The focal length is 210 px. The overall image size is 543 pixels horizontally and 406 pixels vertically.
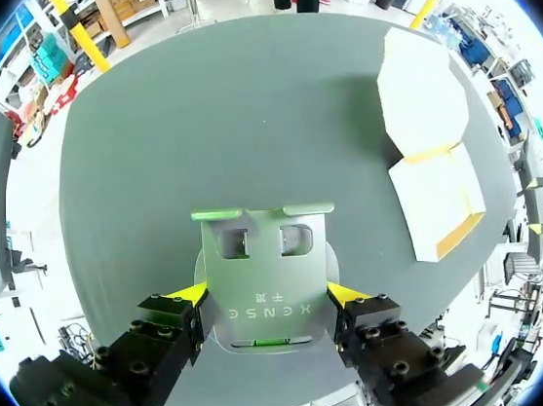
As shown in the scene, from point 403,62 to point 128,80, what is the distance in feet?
1.435

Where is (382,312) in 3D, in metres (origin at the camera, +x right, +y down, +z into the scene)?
(0.043, 0.041, 0.062)

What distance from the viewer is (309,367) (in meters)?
0.205

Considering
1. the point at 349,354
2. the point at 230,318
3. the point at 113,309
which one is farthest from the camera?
the point at 113,309

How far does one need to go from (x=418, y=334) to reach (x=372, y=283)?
157 mm

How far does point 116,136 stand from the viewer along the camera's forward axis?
23.9cm

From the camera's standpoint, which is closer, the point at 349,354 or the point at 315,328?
the point at 349,354

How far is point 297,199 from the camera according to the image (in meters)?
0.241

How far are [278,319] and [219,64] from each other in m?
0.347

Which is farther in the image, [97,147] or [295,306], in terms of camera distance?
[97,147]

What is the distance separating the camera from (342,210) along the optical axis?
0.795ft

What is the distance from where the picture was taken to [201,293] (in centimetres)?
8.5

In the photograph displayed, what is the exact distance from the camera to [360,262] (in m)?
0.233

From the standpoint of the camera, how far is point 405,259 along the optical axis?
238 mm

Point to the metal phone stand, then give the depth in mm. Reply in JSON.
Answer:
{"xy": [266, 277], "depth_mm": 87}

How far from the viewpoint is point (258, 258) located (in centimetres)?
8.8

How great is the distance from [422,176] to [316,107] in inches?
7.78

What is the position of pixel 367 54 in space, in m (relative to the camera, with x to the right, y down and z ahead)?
(0.194, -0.305, 0.303)
